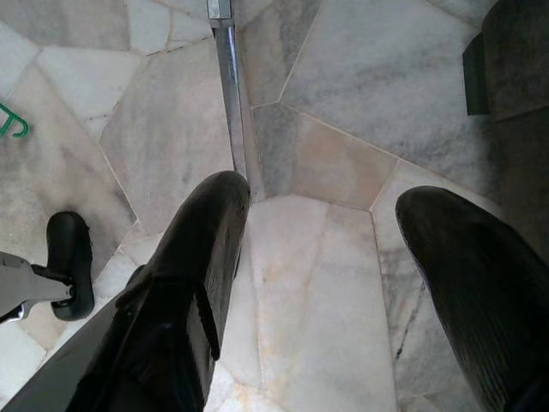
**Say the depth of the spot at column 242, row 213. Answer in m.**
0.097m.

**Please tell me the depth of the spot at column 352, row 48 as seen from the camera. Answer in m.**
0.640m.

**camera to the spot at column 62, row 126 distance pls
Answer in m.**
0.625m.

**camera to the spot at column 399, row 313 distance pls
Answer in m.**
0.656m.

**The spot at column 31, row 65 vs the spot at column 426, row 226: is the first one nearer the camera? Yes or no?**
No.

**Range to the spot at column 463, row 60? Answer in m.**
0.644m.

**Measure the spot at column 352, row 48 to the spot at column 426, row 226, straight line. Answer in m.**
0.637m.

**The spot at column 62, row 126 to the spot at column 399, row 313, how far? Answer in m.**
0.714m.

